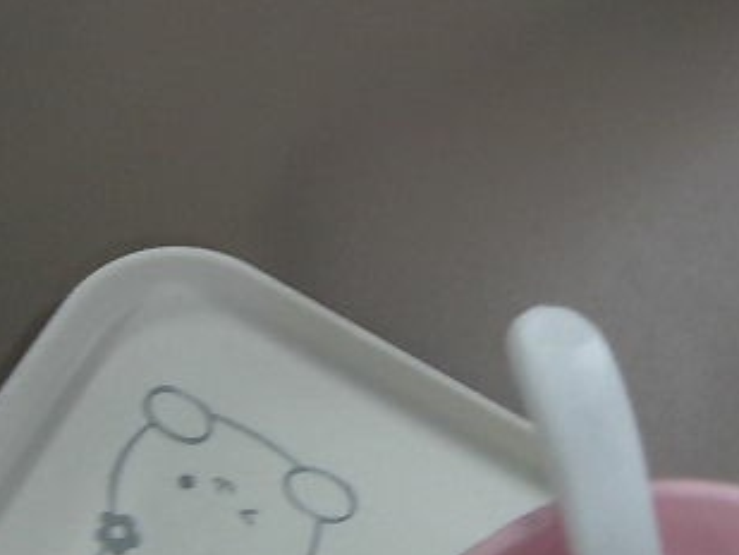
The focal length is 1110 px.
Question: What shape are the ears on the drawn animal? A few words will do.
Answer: Rounded ovals

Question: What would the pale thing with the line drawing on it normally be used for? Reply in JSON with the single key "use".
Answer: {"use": "holding or carrying things such as food and dishes"}

Question: How much distance separates the camera from the spot near (601, 517) (centimetres)?
Answer: 19.7 centimetres

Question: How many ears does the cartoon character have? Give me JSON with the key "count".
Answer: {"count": 2}

Question: how far apart the point at (273, 80) and the point at (113, 360)
[centimetres]
Answer: 10.4 centimetres

Question: Estimate depth: the point at (273, 80). [centimetres]
Answer: 35.1 centimetres

